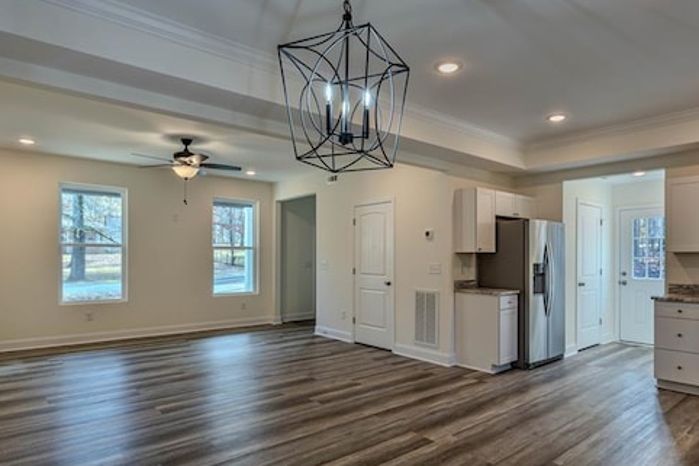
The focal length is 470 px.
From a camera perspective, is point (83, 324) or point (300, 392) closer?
point (300, 392)

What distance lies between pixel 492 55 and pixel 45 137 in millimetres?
5132

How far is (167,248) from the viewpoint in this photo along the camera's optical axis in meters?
7.71

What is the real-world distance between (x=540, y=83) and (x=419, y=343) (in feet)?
11.0

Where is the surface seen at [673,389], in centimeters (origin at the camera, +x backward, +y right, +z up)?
(-419, 308, -149)

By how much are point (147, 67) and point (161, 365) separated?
3747 millimetres

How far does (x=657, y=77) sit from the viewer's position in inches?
136

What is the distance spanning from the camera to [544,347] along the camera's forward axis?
5281 mm

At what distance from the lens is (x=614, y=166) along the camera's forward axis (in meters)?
5.17

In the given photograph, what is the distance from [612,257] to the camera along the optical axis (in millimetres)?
6784

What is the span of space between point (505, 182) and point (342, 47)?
3680 millimetres

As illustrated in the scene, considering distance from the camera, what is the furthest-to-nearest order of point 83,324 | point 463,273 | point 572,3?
point 83,324, point 463,273, point 572,3

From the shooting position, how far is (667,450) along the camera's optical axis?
2916mm

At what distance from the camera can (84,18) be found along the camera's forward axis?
2702 mm

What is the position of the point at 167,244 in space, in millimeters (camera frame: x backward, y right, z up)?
(-7715, -2890, -202)

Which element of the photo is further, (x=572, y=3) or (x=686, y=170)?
(x=686, y=170)

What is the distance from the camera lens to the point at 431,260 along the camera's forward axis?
18.5ft

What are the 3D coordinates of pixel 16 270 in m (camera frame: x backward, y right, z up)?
(-6.50, -4.39, -0.52)

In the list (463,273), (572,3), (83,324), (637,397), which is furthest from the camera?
(83,324)

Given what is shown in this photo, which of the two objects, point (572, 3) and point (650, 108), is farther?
point (650, 108)

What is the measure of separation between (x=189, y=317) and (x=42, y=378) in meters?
2.93

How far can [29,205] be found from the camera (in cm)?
661

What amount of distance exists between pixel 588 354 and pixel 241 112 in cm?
509
